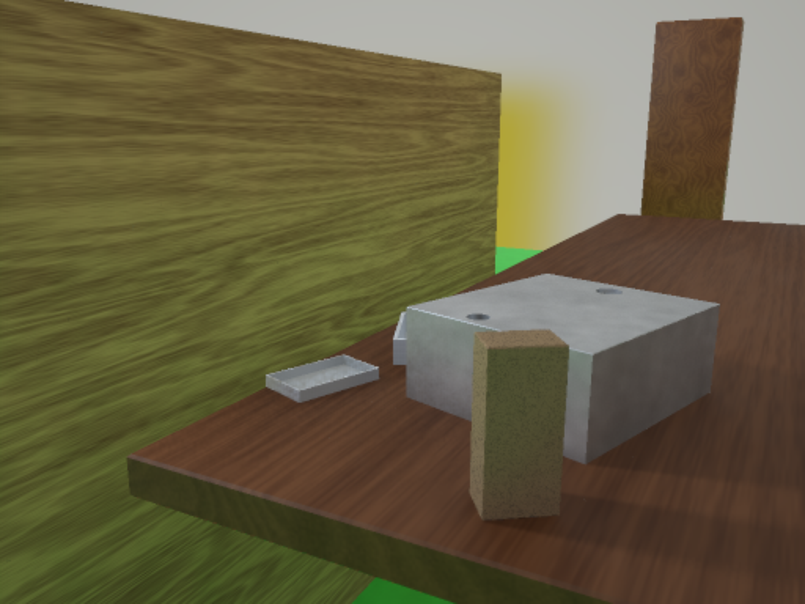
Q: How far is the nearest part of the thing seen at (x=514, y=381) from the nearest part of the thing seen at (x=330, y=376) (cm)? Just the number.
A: 17.8
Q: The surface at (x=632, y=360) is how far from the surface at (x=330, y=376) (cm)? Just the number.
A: 24.3
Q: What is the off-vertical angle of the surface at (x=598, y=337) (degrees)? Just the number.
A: 90
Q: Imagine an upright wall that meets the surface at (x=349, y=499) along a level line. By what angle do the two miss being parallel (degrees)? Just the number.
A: 90
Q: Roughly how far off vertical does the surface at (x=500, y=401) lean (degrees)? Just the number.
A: 0
